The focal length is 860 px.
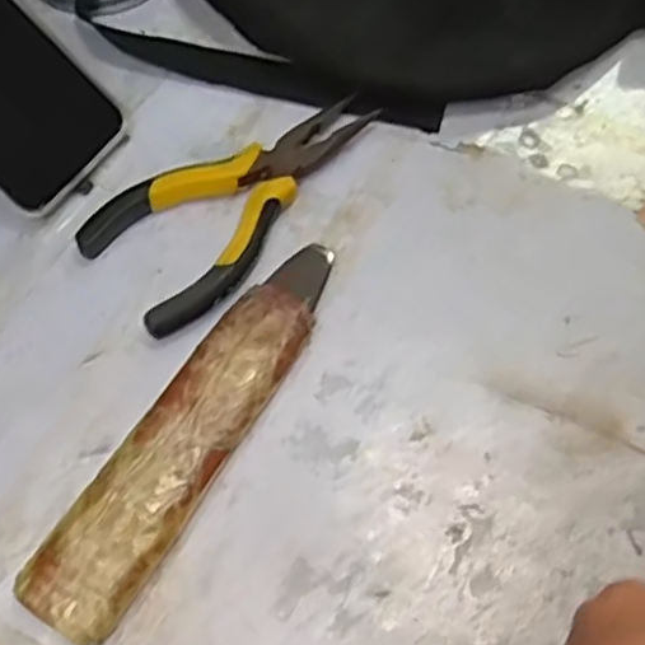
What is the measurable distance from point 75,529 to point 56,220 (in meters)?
0.154

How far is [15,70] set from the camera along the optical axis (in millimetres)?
395

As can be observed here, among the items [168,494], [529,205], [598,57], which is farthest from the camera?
[598,57]

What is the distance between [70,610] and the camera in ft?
1.028

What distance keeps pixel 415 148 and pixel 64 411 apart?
21.4 centimetres

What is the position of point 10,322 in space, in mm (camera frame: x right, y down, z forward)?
(-139, 0, 378)

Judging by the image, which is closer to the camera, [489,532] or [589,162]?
[489,532]

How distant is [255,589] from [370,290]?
0.462ft

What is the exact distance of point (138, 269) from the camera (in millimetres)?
395

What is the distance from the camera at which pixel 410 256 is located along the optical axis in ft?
1.318

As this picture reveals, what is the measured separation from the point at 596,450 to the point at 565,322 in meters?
0.061

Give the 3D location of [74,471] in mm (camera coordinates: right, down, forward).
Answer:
(-102, 61, 351)

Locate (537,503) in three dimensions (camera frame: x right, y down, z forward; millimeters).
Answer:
(87, 73, 353)

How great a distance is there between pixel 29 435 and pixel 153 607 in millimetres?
89

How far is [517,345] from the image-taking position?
0.385 m

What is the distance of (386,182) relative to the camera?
1.382 feet

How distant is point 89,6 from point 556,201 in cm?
27.4

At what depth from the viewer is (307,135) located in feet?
1.366

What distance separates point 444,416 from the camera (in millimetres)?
368

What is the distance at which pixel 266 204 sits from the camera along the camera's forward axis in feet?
1.299

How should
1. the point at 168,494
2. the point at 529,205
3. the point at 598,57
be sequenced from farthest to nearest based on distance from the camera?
1. the point at 598,57
2. the point at 529,205
3. the point at 168,494

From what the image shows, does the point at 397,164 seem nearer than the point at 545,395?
No

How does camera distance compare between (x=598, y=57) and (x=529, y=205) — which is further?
(x=598, y=57)
